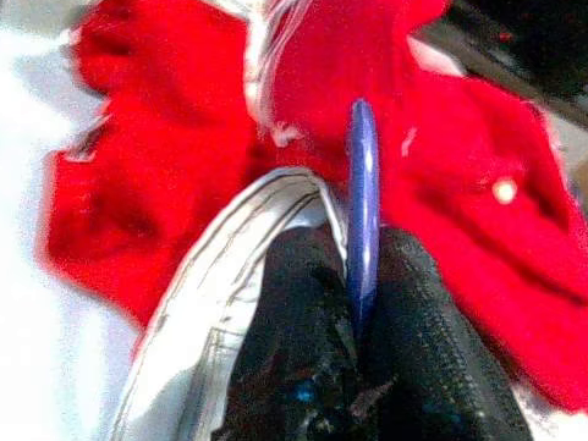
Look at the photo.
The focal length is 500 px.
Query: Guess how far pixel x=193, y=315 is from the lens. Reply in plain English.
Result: It's about 196 millimetres away.
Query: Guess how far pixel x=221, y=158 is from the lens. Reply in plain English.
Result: It's about 265 millimetres away.
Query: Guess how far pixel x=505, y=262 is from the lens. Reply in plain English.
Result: It's about 234 millimetres away.
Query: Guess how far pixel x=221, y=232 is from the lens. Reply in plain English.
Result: It's about 206 millimetres away.
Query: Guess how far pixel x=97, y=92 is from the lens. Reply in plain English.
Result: It's about 291 millimetres away.
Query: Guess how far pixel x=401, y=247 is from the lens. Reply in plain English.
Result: It's about 80 millimetres away.
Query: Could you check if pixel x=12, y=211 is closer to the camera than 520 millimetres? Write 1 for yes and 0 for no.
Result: 1
